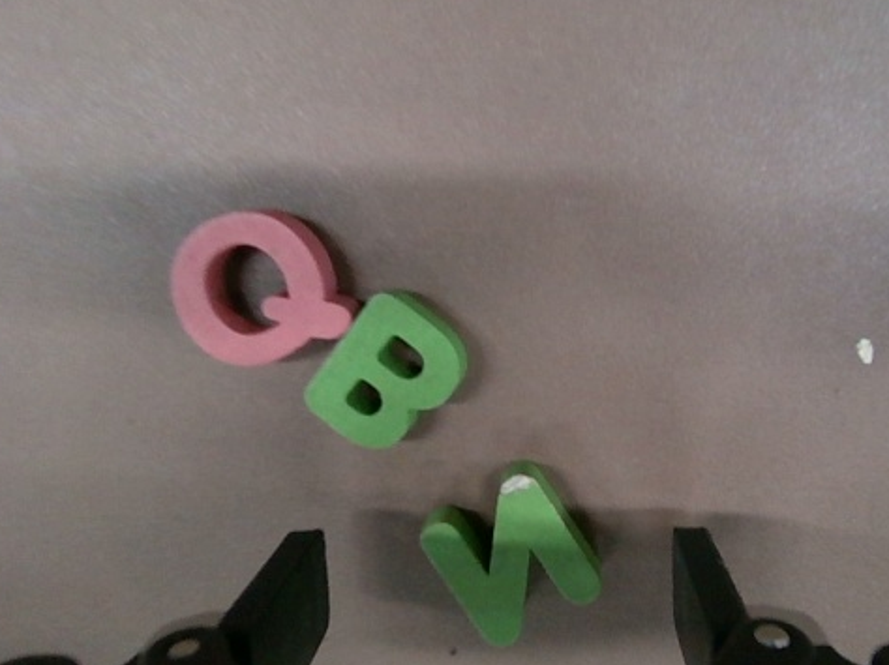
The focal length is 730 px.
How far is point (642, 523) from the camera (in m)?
0.158
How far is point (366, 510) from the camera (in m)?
0.163
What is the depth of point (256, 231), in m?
0.148
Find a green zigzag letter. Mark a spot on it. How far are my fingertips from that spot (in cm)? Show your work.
Where the fingertips would meet: at (498, 553), depth ≈ 16.4 cm
Green zigzag letter: at (490, 581), depth ≈ 15.5 cm
Forward = object depth − fingertip depth = 15.5 − 16.4 = -0.9 cm
Right of the fingertips ≈ -0.1 cm
Down from the fingertips ≈ 0.3 cm
Distance = √(forward² + right² + down²) = √((-0.9)² + (-0.1)² + 0.3²) = 1.0 cm
